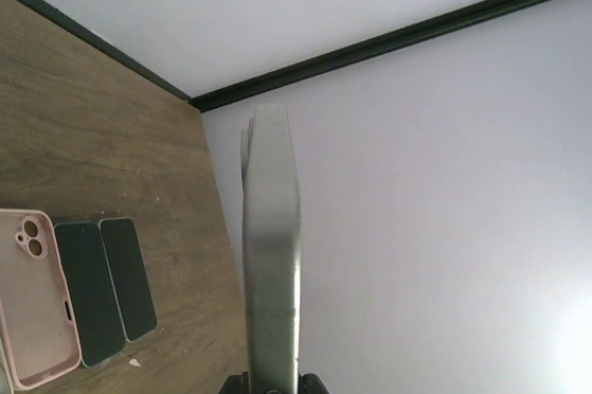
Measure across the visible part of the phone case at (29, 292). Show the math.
Real size ~ 15.3 cm
Opposite edges: (7, 209), (52, 379)
Size in pixels = sqrt((52 - 7)**2 + (379 - 209)**2) = 176 px
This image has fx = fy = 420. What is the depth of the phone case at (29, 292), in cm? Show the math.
Depth = focal length * real size / size in pixels = 420 * 15.3 / 176 = 36.5 cm
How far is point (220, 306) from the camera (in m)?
0.768
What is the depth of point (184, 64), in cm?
75.2
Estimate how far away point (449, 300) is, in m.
0.844
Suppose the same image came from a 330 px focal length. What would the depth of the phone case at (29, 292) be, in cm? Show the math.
Depth = focal length * real size / size in pixels = 330 * 15.3 / 176 = 28.7 cm
